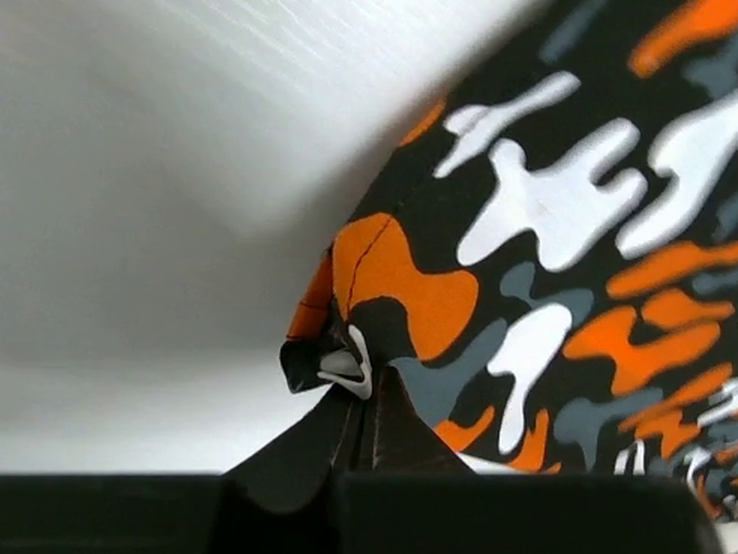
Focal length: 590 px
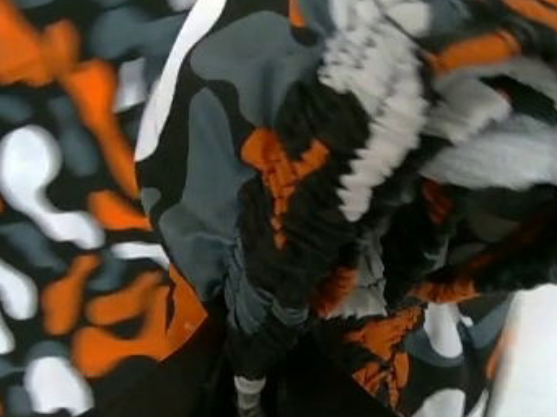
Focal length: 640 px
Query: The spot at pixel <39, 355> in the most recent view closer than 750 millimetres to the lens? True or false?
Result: True
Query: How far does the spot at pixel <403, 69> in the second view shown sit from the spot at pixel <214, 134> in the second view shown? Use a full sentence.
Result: The spot at pixel <214, 134> in the second view shown and the spot at pixel <403, 69> in the second view shown sit about 41 millimetres from each other.
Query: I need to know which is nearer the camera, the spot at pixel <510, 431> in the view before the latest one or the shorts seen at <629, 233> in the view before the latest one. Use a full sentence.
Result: Of the spot at pixel <510, 431> in the view before the latest one and the shorts seen at <629, 233> in the view before the latest one, the lower depth value goes to the shorts seen at <629, 233> in the view before the latest one.
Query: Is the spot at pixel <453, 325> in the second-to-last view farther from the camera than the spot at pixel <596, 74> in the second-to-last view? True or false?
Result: True
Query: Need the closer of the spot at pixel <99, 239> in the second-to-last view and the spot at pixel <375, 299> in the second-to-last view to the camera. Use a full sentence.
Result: Of the spot at pixel <99, 239> in the second-to-last view and the spot at pixel <375, 299> in the second-to-last view, the lower depth value goes to the spot at pixel <99, 239> in the second-to-last view.
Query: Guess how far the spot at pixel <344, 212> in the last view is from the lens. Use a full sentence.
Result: The distance from the camera to the spot at pixel <344, 212> in the last view is 95 millimetres.
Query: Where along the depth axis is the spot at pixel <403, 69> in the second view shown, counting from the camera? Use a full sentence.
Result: Relative to the camera, the spot at pixel <403, 69> in the second view shown sits at a depth of 88 millimetres.
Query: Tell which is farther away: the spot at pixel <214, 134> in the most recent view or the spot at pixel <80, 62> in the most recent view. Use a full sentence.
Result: Of the spot at pixel <214, 134> in the most recent view and the spot at pixel <80, 62> in the most recent view, the more distant from the viewpoint is the spot at pixel <80, 62> in the most recent view.
